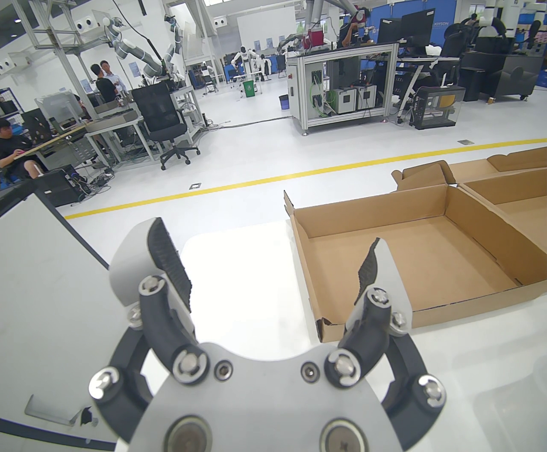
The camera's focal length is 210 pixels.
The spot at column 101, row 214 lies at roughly 229.2 cm from the camera.
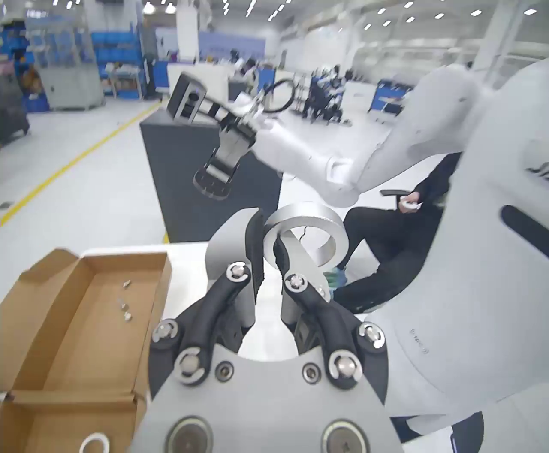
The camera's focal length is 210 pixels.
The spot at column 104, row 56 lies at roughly 426.9 cm from the camera.
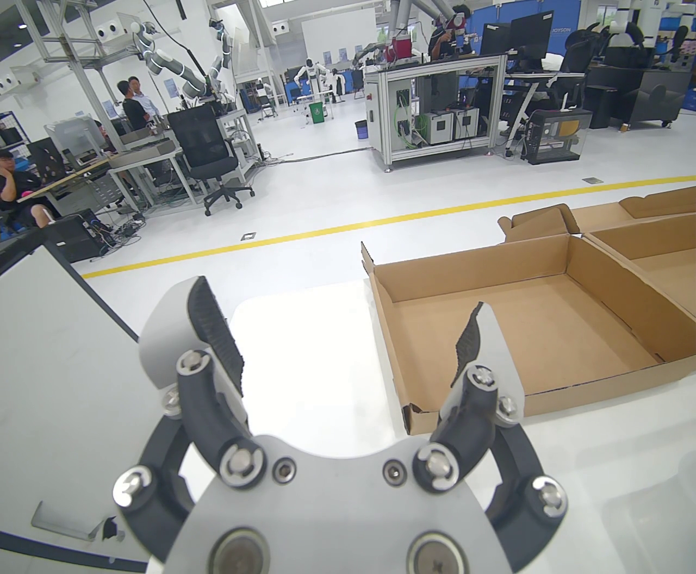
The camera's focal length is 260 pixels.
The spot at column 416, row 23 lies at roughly 281.3 cm from the camera.
